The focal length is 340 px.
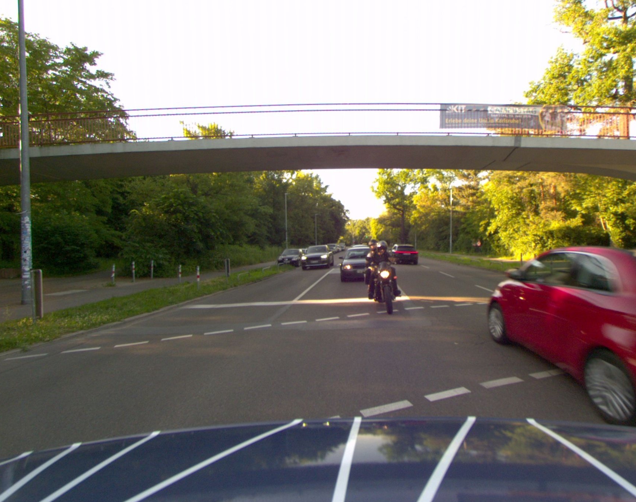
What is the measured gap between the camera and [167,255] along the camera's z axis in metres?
19.2

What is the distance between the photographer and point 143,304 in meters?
11.0

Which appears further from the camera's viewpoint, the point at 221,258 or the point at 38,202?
the point at 38,202

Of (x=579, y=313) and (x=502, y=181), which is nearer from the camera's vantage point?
(x=579, y=313)

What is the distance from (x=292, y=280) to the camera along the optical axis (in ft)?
56.1

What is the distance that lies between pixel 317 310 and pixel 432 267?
14.7 meters

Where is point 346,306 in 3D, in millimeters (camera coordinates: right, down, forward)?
(808, 1501, 9019)

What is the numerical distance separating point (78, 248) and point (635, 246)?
3550 cm

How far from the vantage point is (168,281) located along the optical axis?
17.5 metres

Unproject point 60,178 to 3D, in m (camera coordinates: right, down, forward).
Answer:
(-11.53, -3.33, 16.90)

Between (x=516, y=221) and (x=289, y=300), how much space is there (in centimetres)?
2399

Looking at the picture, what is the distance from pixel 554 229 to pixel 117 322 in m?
26.2

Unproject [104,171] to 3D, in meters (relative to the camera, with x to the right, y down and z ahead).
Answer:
(-9.16, -3.45, 15.93)

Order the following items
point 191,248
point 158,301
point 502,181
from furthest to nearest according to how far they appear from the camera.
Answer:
point 502,181 → point 191,248 → point 158,301

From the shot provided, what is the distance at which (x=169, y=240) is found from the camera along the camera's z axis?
19.7 meters

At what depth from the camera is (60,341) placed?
7.05 meters

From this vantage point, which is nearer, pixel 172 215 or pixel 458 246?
pixel 172 215

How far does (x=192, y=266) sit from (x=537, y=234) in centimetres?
2405

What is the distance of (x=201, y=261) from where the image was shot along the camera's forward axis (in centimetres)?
2166

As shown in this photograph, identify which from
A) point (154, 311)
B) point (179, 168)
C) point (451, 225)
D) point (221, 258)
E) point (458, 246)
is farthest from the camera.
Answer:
point (451, 225)

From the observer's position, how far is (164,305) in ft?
34.2

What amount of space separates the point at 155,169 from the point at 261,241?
24.4 meters

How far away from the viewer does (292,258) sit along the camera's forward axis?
27384 mm
